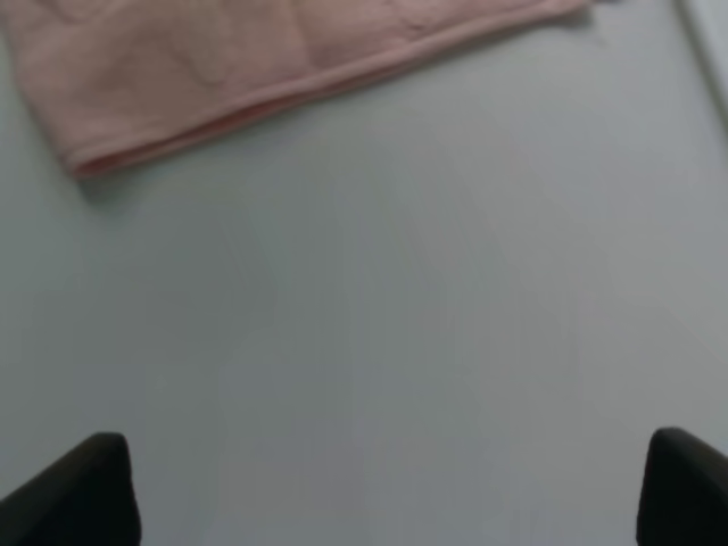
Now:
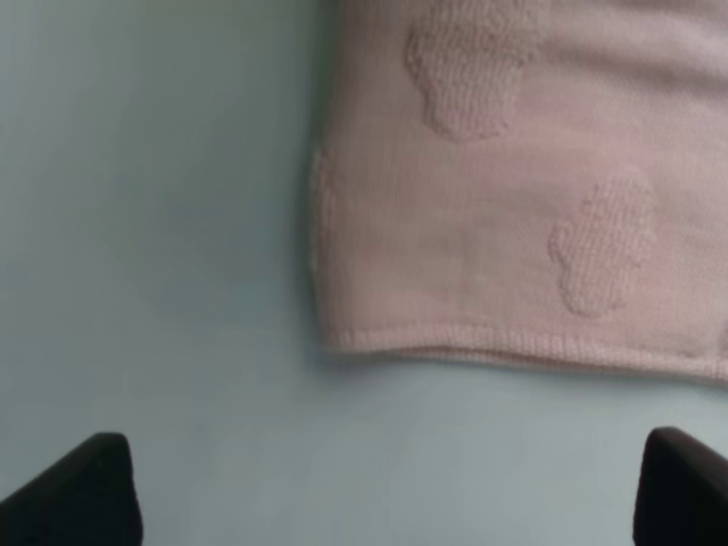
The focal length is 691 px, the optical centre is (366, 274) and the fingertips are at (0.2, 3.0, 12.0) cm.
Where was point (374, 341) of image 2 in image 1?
[90, 153]
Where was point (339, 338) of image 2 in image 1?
[66, 160]
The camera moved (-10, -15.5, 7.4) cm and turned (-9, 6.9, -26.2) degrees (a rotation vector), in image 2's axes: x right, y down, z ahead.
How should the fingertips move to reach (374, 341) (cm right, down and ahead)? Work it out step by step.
In image 1: (90, 153)
Lens distortion: small
Without the rotation = (90, 153) rotated by (9, -6.9, 26.2) degrees = (91, -114)
Parallax in y = -114 - 341 = -455 px
Pixels from centre = -114 - 274 = -388 px
Depth = (focal length * move down - pixels from centre * move ahead) / parallax = (691 * (-15.5) - (-388) * 7.4) / (-455) = (-10710.5 - (-2871.2)) / (-455) = -7839.3 / (-455) = 17.2 cm
Right of the camera = (x - centre x) * depth / focal length = (374 - 366) * 17.2 / 691 = 0.2 cm
Down from the camera = (y - centre y) * depth / focal length = (341 - 274) * 17.2 / 691 = 1.7 cm
Offset = (right, down, depth) - fingertips = (0.2, 1.7, 17.2) - (0.2, 3.0, 12.0) = (0.0, -1.3, 5.2) cm
Is that point where the fingertips would close? no
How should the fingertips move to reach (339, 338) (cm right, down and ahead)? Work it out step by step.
In image 1: (66, 160)
Lens distortion: small
Without the rotation = (66, 160) rotated by (9, -6.9, 26.2) degrees = (63, -120)
Parallax in y = -120 - 338 = -458 px
Pixels from centre = -120 - 274 = -394 px
Depth = (focal length * move down - pixels from centre * move ahead) / parallax = (691 * (-15.5) - (-394) * 7.4) / (-458) = (-10710.5 - (-2915.6)) / (-458) = -7794.9 / (-458) = 17.0 cm
Right of the camera = (x - centre x) * depth / focal length = (339 - 366) * 17.0 / 691 = -0.7 cm
Down from the camera = (y - centre y) * depth / focal length = (338 - 274) * 17.0 / 691 = 1.6 cm
Offset = (right, down, depth) - fingertips = (-0.7, 1.6, 17.0) - (0.2, 3.0, 12.0) = (-0.9, -1.4, 5.0) cm
Is that point where the fingertips would close? no
